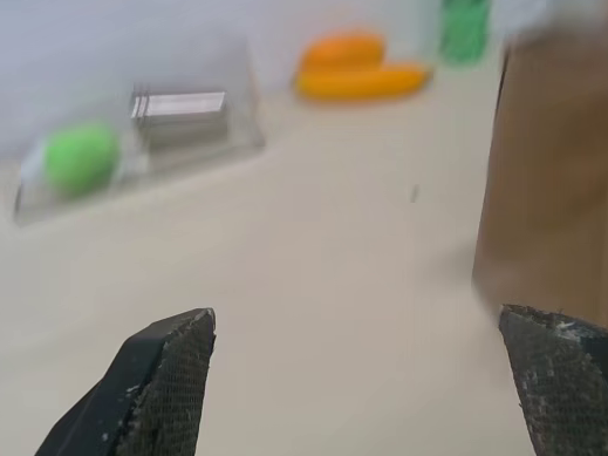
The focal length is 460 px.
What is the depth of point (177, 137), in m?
0.473
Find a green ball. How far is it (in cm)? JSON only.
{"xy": [82, 154], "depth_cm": 42.6}
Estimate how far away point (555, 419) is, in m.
0.079
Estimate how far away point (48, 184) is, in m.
0.427
